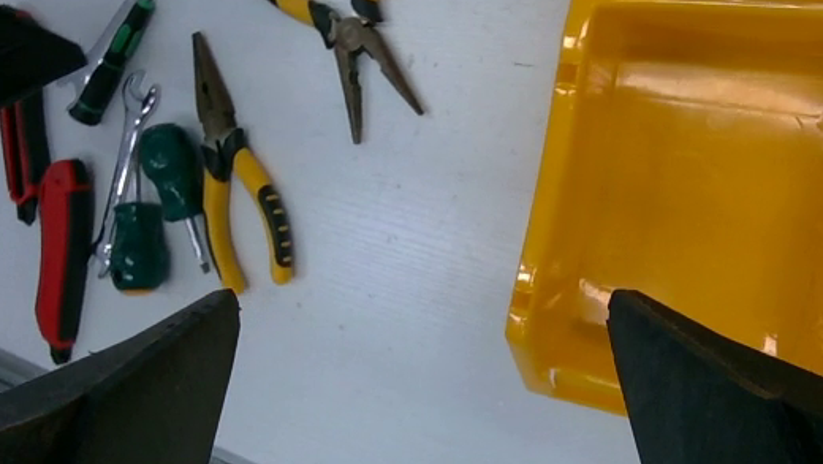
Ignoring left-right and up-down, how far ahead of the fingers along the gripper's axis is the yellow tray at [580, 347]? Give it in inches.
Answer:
2.3in.
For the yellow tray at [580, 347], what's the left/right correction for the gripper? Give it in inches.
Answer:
Right 2.8in.
